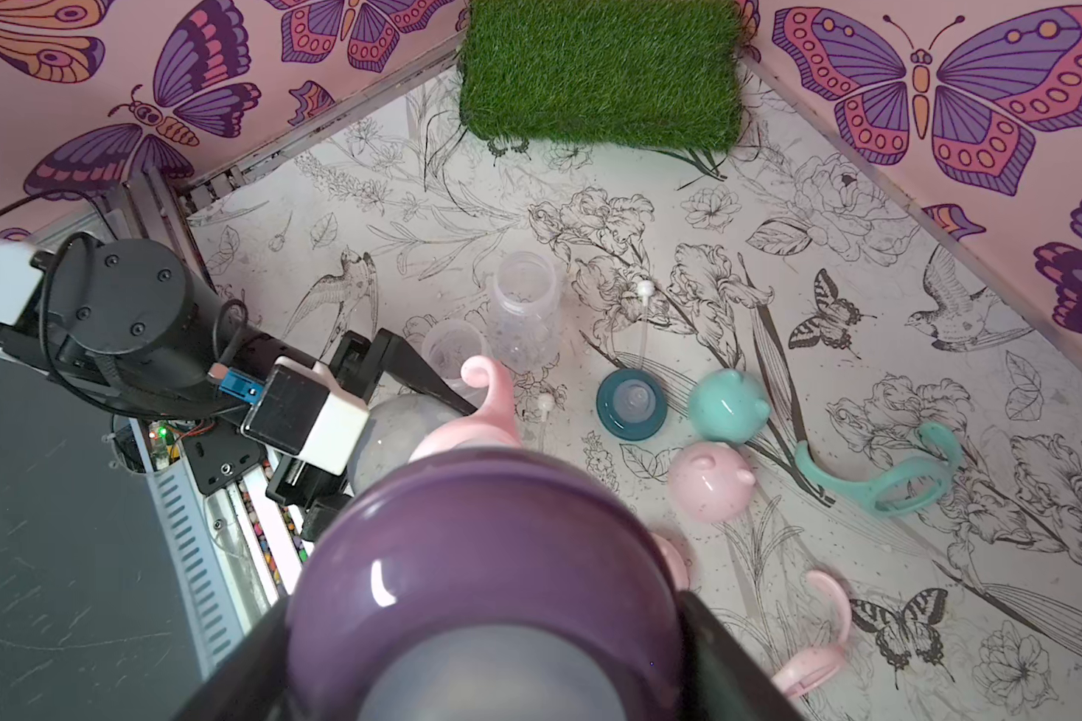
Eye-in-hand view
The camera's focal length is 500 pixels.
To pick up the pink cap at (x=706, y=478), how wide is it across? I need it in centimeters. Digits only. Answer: 7
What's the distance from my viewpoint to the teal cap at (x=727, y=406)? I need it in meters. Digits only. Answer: 0.46
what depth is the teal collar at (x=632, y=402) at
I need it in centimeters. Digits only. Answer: 48
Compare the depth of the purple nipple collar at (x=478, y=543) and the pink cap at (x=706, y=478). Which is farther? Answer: pink cap
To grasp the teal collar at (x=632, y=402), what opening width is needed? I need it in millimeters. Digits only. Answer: 64
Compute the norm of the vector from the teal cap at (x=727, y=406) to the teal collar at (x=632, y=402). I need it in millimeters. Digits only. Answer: 84
